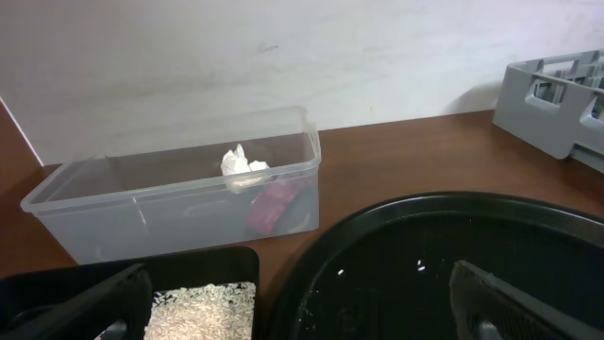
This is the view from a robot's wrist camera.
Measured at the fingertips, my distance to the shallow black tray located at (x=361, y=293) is 211 mm.
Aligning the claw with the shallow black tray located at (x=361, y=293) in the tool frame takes 55 mm right and 154 mm down.
